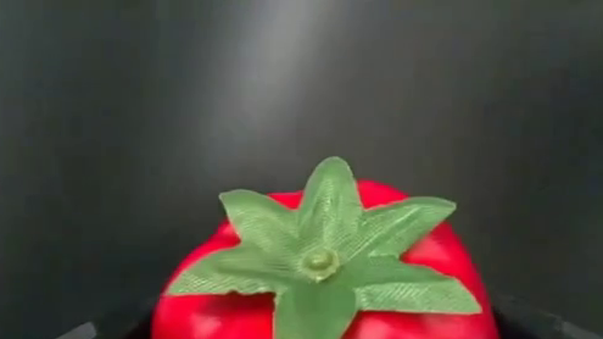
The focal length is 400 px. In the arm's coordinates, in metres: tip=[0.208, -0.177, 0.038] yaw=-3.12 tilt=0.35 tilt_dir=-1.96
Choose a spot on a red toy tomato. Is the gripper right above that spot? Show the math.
Red toy tomato: pixel (327, 329)
Going straight down, the gripper lands at: (315, 291)
Gap right in the image ~ -0.009 m (measured in the arm's xy plane; from this camera angle, the point appears right of the landing spot)
Gap up in the image ~ 0.003 m
Image right, in the arm's axes = (cos(yaw), sin(yaw)) = (cos(-3.12), sin(-3.12)) = (-1.000, -0.022)
Image up, in the arm's axes = (-sin(yaw), cos(yaw)) = (0.022, -1.000)
Move = gap right * image right + gap up * image up = -0.009 * (-1.000, -0.022) + 0.003 * (0.022, -1.000) = (0.009, -0.003) m
Target = tip + move = (0.208, -0.177) + (0.009, -0.003) = (0.217, -0.180) m
Length of the move = sqrt(0.009**2 + (-0.003)**2) = 0.009 m
Lined up (within 0.02 m)? 0.009 < 0.02, so yes
